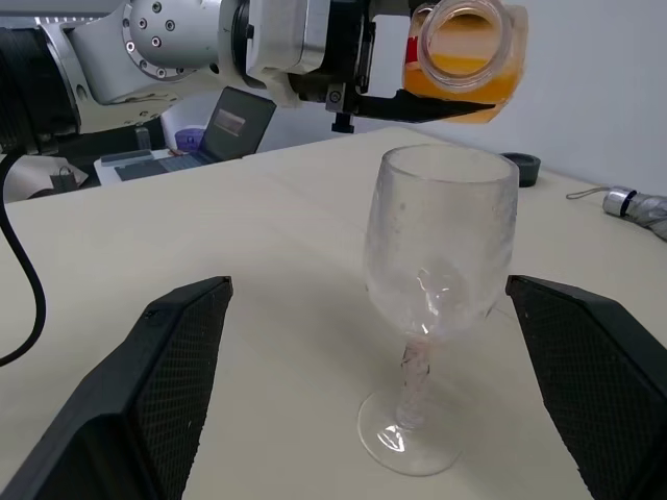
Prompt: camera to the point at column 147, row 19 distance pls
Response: about 21.6 cm

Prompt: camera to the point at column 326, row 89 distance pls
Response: about 21.1 cm

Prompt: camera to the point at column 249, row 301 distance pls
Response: about 36.6 cm

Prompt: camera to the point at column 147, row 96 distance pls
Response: about 24.2 cm

